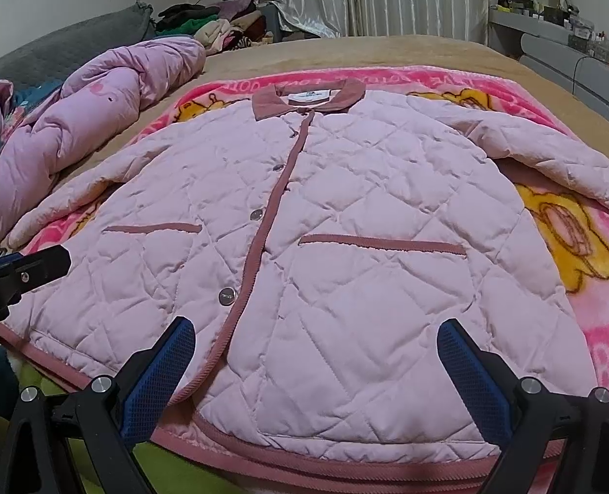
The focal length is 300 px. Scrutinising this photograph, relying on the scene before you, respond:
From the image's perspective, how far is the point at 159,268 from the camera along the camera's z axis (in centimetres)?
25.4

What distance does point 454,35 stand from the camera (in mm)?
2055

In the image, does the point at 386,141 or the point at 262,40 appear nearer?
the point at 386,141

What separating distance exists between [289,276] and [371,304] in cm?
6.9

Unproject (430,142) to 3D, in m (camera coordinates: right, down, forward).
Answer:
(0.170, -0.142, 0.366)

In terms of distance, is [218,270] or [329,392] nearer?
[329,392]

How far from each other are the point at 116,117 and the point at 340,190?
0.867 metres

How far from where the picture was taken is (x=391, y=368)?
167 millimetres

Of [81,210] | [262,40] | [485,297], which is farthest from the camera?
[262,40]

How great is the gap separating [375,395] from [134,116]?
3.582ft

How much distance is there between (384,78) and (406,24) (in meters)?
2.239

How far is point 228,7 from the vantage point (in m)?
1.795

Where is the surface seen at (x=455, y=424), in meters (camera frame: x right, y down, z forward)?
(0.087, 0.105, 0.137)

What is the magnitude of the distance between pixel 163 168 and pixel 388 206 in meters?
0.361

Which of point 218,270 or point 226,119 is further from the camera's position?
point 226,119

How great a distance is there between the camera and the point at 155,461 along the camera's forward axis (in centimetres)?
15.3

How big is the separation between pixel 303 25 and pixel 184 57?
1.687 meters

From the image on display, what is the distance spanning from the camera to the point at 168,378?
8.7 centimetres

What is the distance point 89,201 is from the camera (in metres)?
0.470

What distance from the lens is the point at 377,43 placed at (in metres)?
1.195

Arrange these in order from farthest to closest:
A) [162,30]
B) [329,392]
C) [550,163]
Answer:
[162,30], [550,163], [329,392]

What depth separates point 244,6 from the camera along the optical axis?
6.318 ft

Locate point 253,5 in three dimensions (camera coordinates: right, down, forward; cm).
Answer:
(-48.5, -216.7, 202.7)
